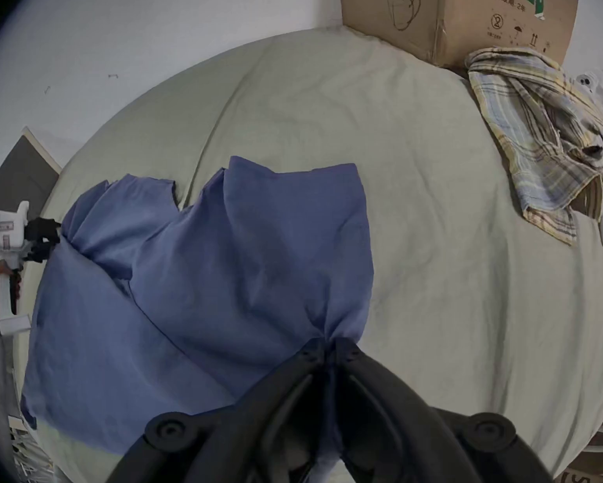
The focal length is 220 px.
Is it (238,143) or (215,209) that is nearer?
(215,209)

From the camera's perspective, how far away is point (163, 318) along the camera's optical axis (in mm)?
140

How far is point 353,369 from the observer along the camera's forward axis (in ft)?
0.244

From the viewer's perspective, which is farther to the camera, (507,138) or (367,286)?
(507,138)

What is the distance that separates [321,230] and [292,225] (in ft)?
0.067

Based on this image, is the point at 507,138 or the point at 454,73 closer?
the point at 507,138

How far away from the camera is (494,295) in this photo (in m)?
0.107

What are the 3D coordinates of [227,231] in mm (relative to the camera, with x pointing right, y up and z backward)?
(-55, 8, -162)

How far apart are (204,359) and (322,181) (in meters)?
0.154

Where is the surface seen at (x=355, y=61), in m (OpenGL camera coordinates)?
(0.085, 0.330, -0.313)

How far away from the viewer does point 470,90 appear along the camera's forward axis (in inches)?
9.06

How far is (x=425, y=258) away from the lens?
131 millimetres

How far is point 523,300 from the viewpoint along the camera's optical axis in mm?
98

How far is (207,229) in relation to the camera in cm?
16.6

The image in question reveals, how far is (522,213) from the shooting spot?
128 mm

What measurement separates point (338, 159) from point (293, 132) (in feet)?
0.222

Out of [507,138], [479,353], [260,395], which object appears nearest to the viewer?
[260,395]

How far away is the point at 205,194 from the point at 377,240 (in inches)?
5.64

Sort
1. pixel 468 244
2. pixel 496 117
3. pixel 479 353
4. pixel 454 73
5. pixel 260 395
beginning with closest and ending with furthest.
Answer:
pixel 260 395 → pixel 479 353 → pixel 468 244 → pixel 496 117 → pixel 454 73

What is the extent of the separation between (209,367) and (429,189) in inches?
8.19

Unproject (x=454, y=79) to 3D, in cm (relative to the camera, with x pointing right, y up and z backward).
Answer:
(25.0, 28.7, -25.3)

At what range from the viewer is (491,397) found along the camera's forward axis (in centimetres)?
7.7

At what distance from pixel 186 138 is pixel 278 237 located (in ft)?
0.770
